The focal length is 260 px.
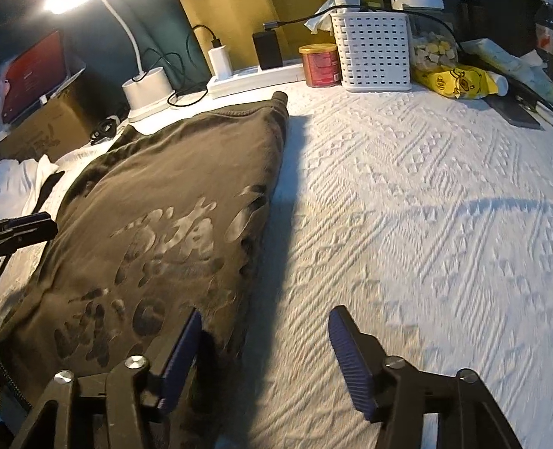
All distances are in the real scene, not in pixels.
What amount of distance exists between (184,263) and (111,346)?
2.73 inches

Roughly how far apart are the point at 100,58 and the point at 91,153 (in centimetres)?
22.7

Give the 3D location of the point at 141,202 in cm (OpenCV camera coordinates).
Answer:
(-11.5, -2.0, 20.6)

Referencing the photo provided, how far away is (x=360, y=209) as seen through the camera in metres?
0.174

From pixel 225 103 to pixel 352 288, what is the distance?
1.122 ft

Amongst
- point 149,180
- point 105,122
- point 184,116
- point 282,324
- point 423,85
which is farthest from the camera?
point 105,122

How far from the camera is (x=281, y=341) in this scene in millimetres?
125

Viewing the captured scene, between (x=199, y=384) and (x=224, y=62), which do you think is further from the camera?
(x=224, y=62)

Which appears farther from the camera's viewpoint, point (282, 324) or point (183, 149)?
point (183, 149)

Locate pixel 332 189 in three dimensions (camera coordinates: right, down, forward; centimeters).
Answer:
(4.2, -2.6, 19.3)

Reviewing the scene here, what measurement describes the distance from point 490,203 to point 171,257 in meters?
0.230

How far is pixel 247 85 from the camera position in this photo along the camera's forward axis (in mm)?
385

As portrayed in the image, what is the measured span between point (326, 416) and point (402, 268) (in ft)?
0.292

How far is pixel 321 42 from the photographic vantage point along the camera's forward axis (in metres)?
0.363

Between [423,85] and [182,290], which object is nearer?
[182,290]

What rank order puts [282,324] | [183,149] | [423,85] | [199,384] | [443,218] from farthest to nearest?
[423,85] → [183,149] → [443,218] → [282,324] → [199,384]

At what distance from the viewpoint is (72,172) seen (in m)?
0.345

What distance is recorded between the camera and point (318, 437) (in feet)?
0.291

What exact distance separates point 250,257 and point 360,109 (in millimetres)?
231

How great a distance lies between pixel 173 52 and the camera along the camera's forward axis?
40.0 centimetres

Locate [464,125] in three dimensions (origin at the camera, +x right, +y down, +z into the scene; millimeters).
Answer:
(206, -112, 221)

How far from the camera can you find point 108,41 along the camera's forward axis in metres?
0.349

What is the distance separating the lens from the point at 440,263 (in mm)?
133
